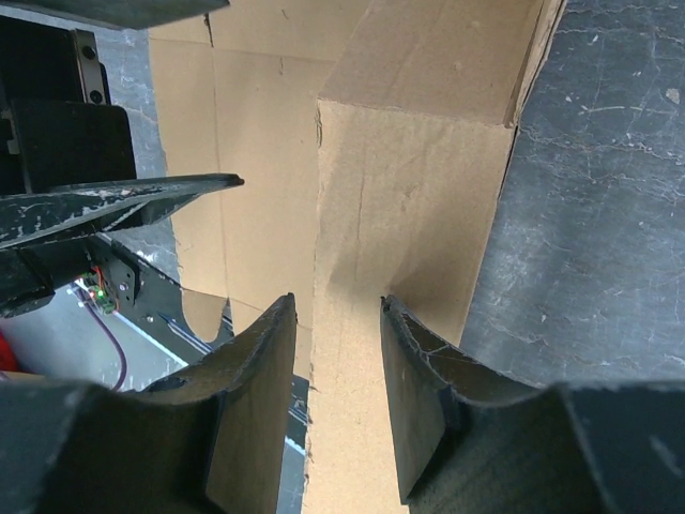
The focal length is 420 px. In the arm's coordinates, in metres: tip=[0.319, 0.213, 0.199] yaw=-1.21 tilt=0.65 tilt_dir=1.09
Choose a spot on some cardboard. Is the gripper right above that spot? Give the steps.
Cardboard: pixel (422, 99)
Going straight down, the gripper lands at: (347, 295)
Offset right in the picture ≈ 0.023 m
Offset up in the picture ≈ 0.069 m
Picture right, in the arm's axes = (cos(yaw), sin(yaw)) = (cos(-1.21), sin(-1.21)) = (0.353, -0.936)
Picture up, in the arm's axes = (-sin(yaw), cos(yaw)) = (0.936, 0.353)
Move = offset right × picture right + offset up × picture up = 0.023 × (0.353, -0.936) + 0.069 × (0.936, 0.353) = (0.073, 0.003) m
New position = tip + move = (0.319, 0.213) + (0.073, 0.003) = (0.392, 0.216) m
Distance to move = √(0.073² + 0.003²) = 0.073 m
Lined up (within 0.02 m)? 0.073 ≥ 0.02, so no
